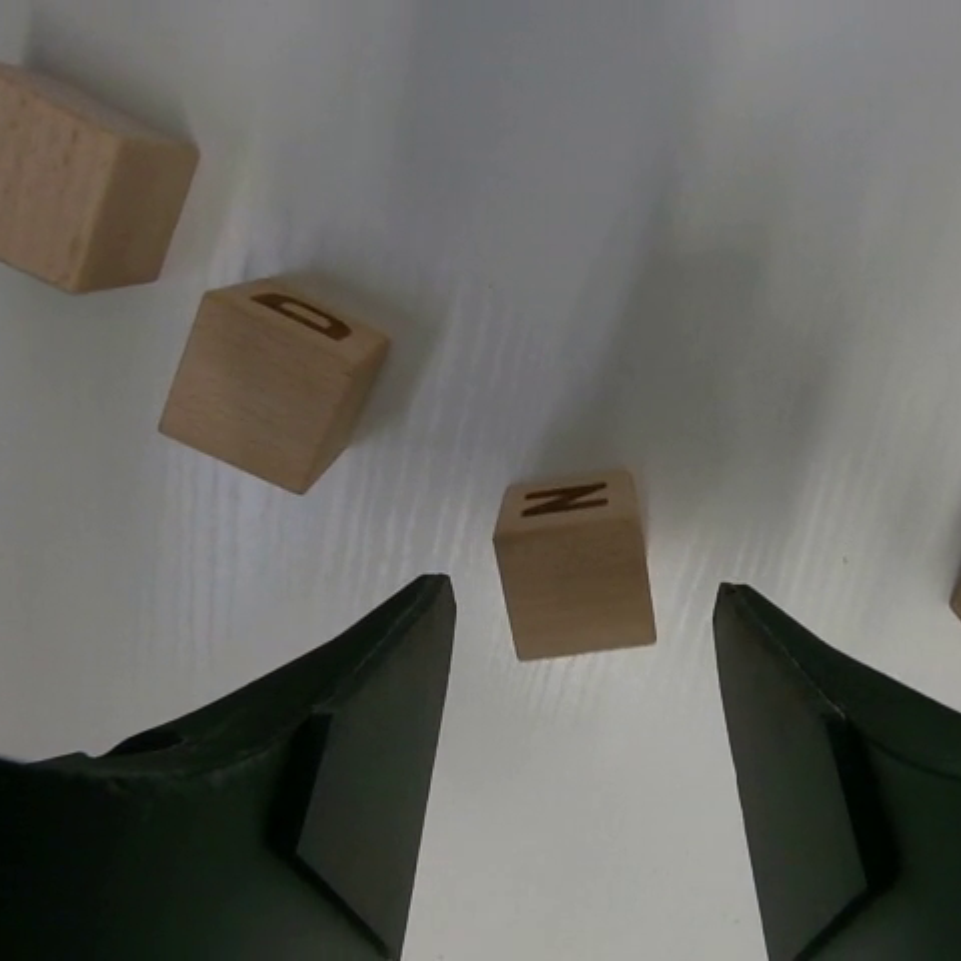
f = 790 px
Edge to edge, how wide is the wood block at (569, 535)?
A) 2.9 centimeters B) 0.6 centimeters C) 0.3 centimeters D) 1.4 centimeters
A) 2.9 centimeters
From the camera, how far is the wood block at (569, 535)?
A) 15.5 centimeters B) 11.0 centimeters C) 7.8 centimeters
A) 15.5 centimeters
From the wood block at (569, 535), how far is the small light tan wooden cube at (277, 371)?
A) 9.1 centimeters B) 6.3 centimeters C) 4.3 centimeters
B) 6.3 centimeters
